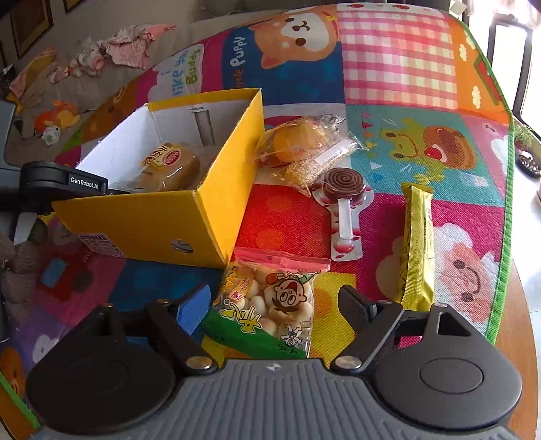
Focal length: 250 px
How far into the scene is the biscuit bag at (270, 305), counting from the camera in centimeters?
Around 12.9 cm
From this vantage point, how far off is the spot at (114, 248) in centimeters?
Around 19.6 cm
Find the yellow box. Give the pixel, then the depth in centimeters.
(152, 216), 15.3 cm
